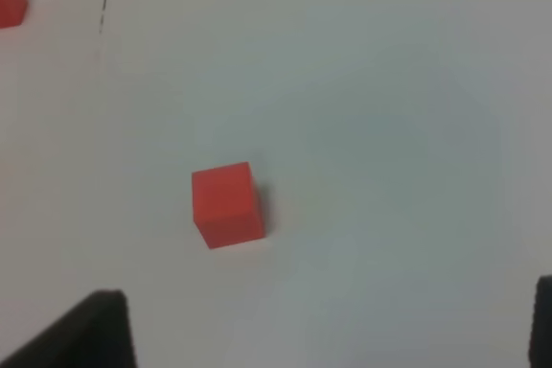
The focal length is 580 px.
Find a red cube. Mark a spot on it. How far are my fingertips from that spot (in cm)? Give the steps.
Where the fingertips would meet: pixel (320, 307), depth ~ 12.0 cm
Red cube: pixel (227, 204), depth ~ 37.1 cm
Forward = object depth - fingertip depth = 37.1 - 12.0 = 25.1 cm
Right of the fingertips ~ -5.4 cm
Down from the fingertips ~ -0.3 cm
Straight-line distance = sqrt(forward**2 + right**2 + down**2) = sqrt(25.1**2 + (-5.4)**2 + (-0.3)**2) = 25.7 cm
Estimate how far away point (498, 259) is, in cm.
37.8
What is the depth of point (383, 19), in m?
0.544
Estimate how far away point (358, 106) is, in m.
0.475
